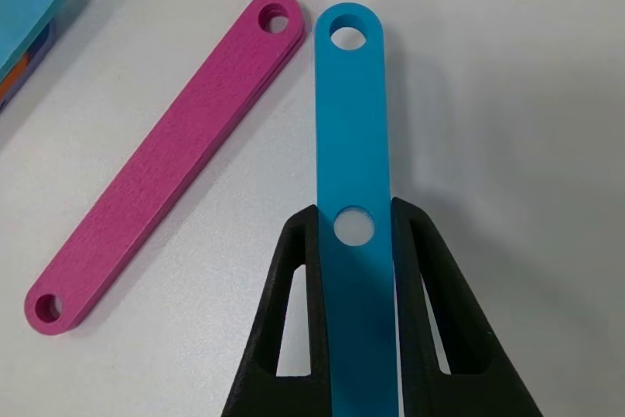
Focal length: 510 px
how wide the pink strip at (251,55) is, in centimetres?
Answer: 1.9 centimetres
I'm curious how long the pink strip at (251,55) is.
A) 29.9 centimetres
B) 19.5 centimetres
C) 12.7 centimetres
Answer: C
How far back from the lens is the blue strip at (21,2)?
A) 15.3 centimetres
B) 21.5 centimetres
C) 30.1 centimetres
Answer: A
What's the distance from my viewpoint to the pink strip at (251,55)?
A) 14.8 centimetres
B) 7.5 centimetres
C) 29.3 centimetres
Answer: A
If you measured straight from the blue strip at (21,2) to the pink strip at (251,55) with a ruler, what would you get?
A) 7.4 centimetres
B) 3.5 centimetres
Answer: A
